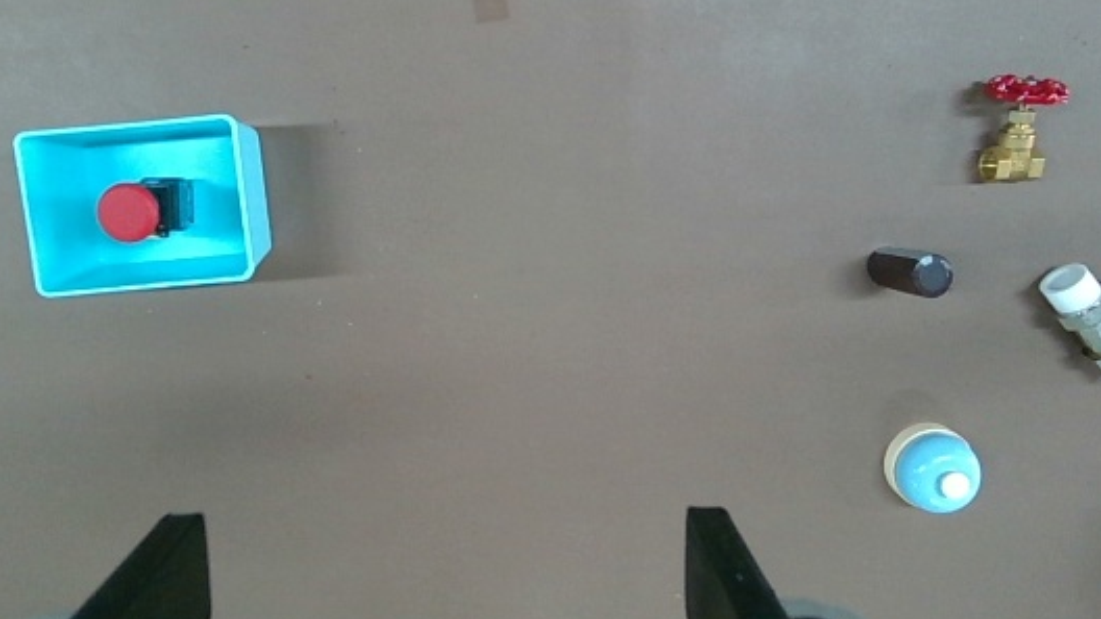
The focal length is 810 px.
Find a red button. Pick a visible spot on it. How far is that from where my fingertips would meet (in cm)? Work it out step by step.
Where the fingertips would meet: at (452, 529), depth: about 16.4 cm
Red button: at (128, 209), depth: about 51.0 cm
Forward = object depth - fingertip depth = 51.0 - 16.4 = 34.6 cm
Right of the fingertips: about -22.7 cm
Down from the fingertips: about -7.1 cm
Total distance = sqrt(forward^2 + right^2 + down^2) = sqrt(34.6^2 + (-22.7)^2 + (-7.1)^2) = 42.0 cm
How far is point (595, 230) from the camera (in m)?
0.593
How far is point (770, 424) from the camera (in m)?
0.612
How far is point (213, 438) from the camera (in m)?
0.609
